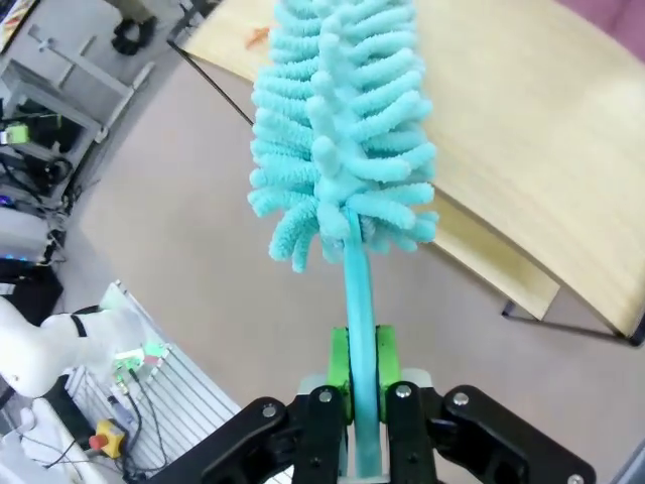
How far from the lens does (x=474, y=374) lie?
470 millimetres

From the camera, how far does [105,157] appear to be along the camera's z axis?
73.01 inches

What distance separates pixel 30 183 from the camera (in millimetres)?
1605

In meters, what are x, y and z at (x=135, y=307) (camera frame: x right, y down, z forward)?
(-0.416, 0.129, 0.776)

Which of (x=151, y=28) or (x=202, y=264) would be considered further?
(x=151, y=28)

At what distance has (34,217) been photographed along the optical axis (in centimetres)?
173.2

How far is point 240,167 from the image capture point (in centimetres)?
60.6

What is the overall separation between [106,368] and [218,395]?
261 mm

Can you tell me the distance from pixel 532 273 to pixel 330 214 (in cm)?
28.8

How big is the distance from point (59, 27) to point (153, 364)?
2667mm

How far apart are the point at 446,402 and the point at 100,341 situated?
750 mm

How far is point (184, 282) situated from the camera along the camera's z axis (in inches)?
24.32

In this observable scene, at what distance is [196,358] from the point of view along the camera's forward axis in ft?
1.947

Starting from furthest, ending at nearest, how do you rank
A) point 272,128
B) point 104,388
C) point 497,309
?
point 104,388 > point 497,309 > point 272,128

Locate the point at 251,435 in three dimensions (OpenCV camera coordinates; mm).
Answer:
(-17, 48, 87)

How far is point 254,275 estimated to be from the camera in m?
0.579

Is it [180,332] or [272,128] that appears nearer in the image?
[272,128]

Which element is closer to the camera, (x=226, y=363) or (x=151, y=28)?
(x=226, y=363)

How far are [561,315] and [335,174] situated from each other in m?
0.486

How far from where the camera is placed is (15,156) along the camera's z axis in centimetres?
147.9

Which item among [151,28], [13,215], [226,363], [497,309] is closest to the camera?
[497,309]

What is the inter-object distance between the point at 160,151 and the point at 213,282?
29.0cm

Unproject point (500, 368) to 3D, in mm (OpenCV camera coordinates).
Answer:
(264, 167, 459)
